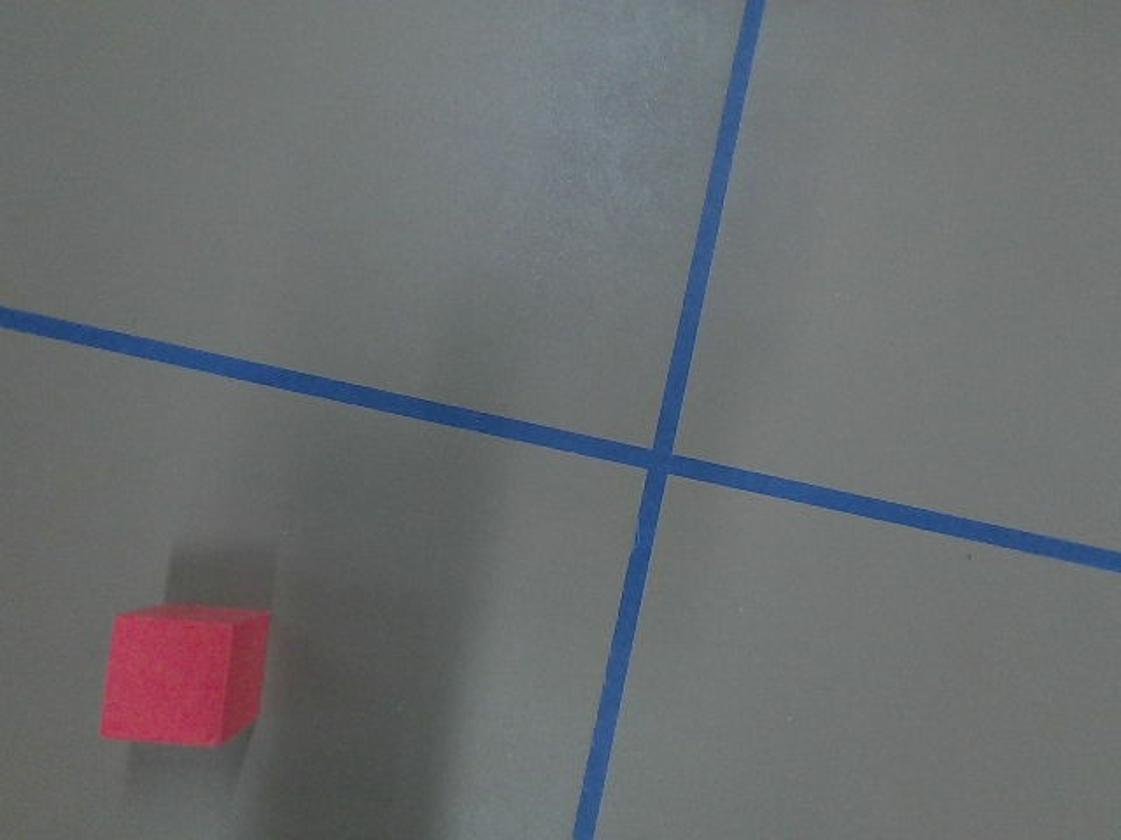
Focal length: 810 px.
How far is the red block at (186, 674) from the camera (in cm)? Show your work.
Physical size ≈ 6.6 cm
Opposite edges: (108, 667), (262, 681)
Size in the image = √((262 - 108)² + (681 - 667)²) = 155 px
Distance from the camera = focal length · physical size / size in the image = 810 · 6.6 / 155 = 34.5 cm
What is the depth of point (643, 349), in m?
0.408
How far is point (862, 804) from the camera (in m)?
0.389
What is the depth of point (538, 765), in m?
0.385
